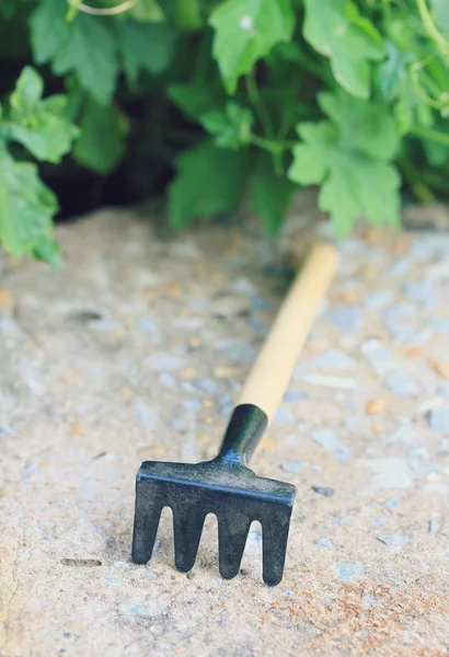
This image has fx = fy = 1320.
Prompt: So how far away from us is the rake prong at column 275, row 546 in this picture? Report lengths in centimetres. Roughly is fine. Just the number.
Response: 43

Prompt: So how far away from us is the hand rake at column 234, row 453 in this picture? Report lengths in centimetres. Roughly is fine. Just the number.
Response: 45

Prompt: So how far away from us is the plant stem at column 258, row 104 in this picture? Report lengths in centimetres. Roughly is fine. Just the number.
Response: 59

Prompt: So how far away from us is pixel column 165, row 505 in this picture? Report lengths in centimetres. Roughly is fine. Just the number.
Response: 43

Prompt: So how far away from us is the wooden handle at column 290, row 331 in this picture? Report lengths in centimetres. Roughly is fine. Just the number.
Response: 53

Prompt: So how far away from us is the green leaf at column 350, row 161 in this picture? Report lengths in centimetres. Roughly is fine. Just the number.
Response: 57

